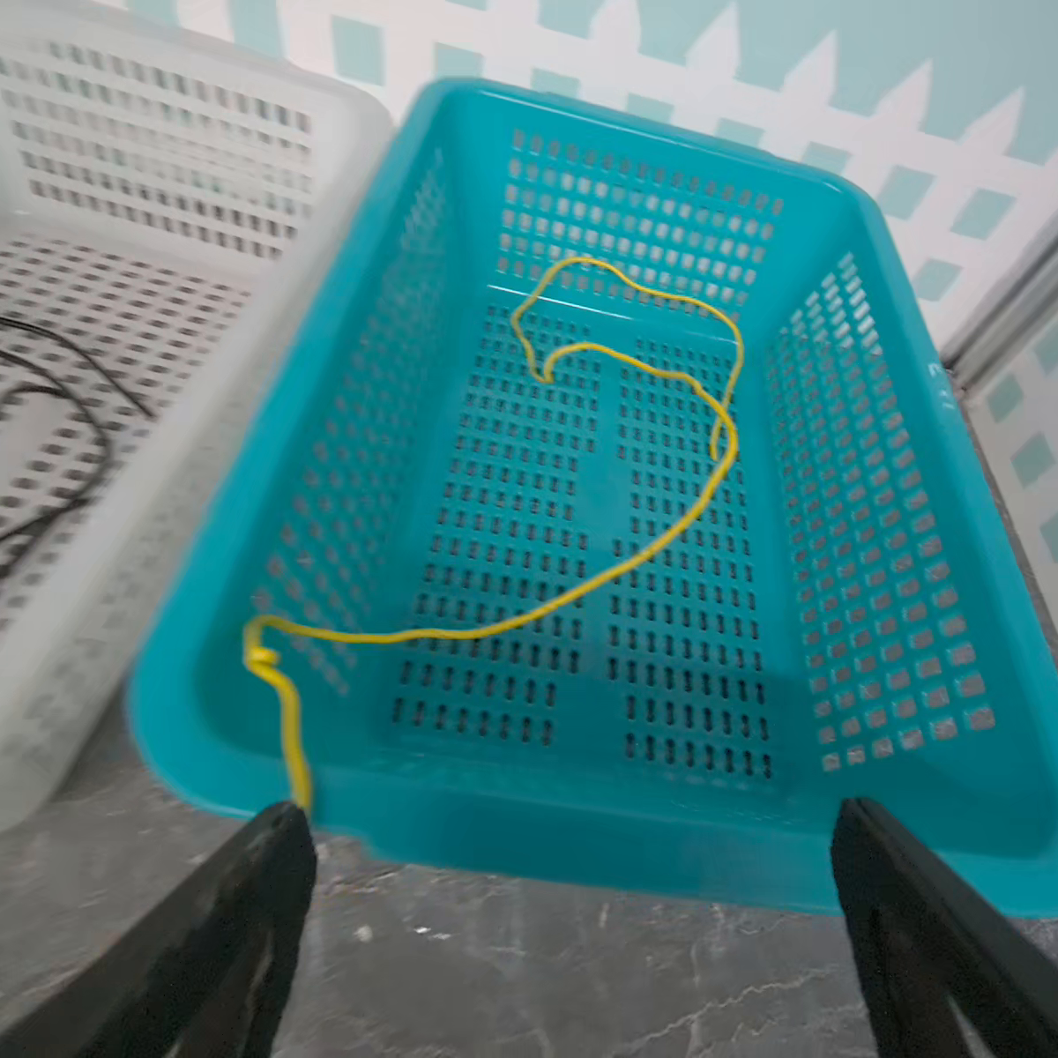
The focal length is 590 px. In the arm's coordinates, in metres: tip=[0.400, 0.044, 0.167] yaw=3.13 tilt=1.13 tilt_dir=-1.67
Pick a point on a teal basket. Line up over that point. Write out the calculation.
Teal basket: pixel (653, 854)
Going straight down, the gripper lands at: (495, 936)
Gap right in the picture ≈ 0.028 m
Gap up in the picture ≈ 0.008 m
Picture right, in the arm's axes = (cos(yaw), sin(yaw)) = (cos(3.13), sin(3.13)) = (-1.000, 0.012)
Picture up, in the arm's axes = (-sin(yaw), cos(yaw)) = (-0.012, -1.000)
Move = gap right × picture right + gap up × picture up = 0.028 × (-1.000, 0.012) + 0.008 × (-0.012, -1.000) = (-0.028, -0.008) m
Target = tip + move = (0.400, 0.044) + (-0.028, -0.008) = (0.372, 0.036) m
Distance to move = √((-0.028)² + (-0.008)²) = 0.029 m
Lined up before moving (within 0.02 m)? 0.029 ≥ 0.02, so no
